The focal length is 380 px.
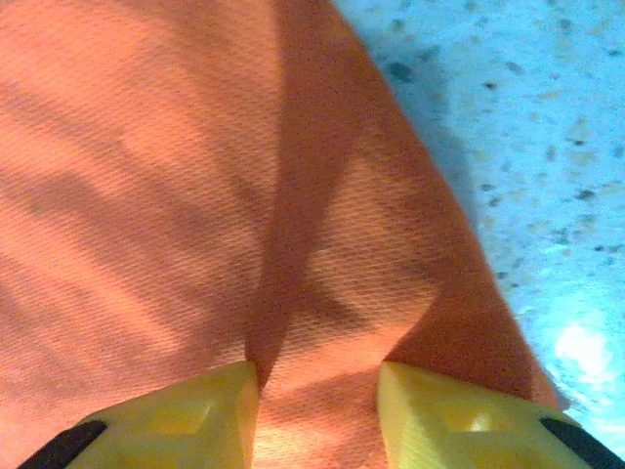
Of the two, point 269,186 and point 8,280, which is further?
point 8,280

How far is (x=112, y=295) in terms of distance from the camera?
0.322ft

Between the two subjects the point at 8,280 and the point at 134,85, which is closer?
the point at 134,85

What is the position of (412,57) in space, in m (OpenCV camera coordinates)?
(0.018, -0.034, 0.071)

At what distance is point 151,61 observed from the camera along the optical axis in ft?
0.26

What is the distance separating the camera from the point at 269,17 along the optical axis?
7.2cm

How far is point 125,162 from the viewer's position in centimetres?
8.7

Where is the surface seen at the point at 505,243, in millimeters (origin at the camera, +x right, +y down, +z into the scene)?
(39, 1, 77)

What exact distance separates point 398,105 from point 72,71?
73 mm

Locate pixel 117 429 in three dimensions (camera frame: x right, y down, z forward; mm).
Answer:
(-32, 31, 61)

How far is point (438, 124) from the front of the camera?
7.3cm

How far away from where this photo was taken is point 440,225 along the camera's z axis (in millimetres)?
74

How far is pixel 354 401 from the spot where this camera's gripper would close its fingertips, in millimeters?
10

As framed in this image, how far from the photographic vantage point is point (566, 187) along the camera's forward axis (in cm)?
7.1

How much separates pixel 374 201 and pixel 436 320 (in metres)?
0.03

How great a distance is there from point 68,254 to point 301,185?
6.4cm

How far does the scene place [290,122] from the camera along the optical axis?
0.249 feet

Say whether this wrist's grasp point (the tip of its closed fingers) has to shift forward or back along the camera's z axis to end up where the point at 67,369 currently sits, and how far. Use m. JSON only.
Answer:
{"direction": "forward", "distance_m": 0.019}

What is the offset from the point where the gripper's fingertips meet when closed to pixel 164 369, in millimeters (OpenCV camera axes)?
(-42, 1, 9)

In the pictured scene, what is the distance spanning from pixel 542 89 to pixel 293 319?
0.07 metres

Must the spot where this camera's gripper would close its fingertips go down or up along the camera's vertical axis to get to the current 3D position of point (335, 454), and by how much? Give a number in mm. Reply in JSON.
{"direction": "down", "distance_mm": 19}

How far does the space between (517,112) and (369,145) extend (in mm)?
27

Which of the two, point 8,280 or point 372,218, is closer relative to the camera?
point 372,218

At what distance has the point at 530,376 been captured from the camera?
0.08 m
